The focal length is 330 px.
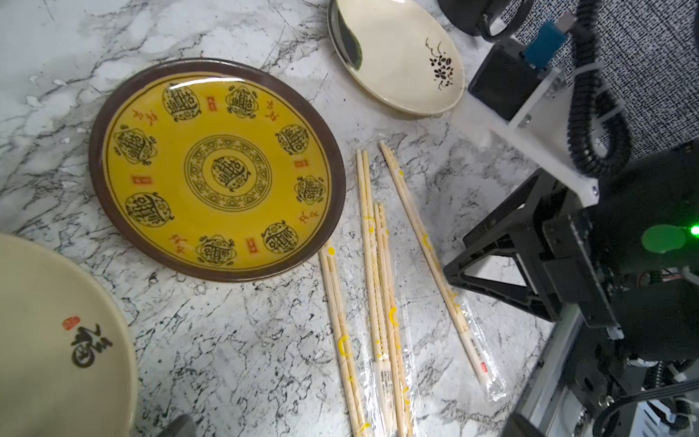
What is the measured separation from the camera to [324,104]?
273 millimetres

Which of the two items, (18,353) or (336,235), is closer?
(18,353)

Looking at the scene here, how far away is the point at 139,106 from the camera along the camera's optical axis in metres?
0.199

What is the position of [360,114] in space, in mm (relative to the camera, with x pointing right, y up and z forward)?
(10, 82, 285)

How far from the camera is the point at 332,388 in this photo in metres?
0.187

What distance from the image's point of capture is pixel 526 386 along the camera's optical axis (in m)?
0.247

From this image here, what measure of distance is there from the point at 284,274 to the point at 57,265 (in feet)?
0.361

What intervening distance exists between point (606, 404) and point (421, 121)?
271mm

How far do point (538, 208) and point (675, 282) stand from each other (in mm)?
190

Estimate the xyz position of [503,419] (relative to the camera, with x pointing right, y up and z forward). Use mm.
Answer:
(111, -137, 227)

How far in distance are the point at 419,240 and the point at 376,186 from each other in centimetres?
5.2

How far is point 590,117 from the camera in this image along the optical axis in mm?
149

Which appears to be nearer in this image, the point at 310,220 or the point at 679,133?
the point at 310,220

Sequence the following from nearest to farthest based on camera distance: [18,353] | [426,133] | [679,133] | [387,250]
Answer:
[18,353]
[387,250]
[426,133]
[679,133]

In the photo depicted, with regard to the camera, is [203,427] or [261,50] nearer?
[203,427]

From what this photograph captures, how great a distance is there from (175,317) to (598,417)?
0.309 meters

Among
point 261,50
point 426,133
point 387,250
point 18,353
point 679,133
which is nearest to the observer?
point 18,353

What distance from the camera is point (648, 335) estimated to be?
0.904 ft

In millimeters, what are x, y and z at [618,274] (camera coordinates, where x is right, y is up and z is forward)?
(143, -29, 174)

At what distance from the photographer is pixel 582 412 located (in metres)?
0.259

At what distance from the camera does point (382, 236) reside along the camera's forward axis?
24.2 centimetres

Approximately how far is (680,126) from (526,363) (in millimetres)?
430

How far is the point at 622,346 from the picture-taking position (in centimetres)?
29.0
